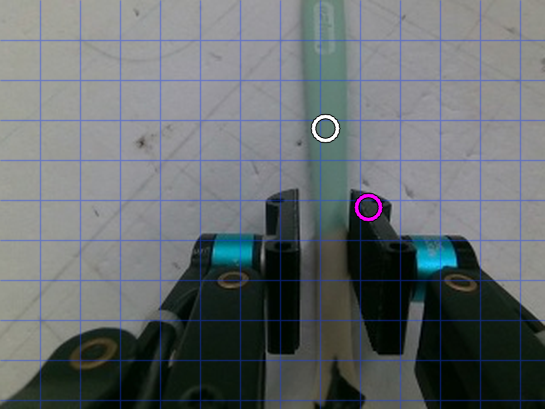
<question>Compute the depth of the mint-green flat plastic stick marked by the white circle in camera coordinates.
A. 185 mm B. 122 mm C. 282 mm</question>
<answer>B</answer>
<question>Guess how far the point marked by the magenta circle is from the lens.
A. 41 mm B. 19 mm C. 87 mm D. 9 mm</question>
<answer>C</answer>
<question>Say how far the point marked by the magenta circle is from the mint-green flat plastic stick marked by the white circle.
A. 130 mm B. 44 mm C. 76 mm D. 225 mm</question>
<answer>B</answer>
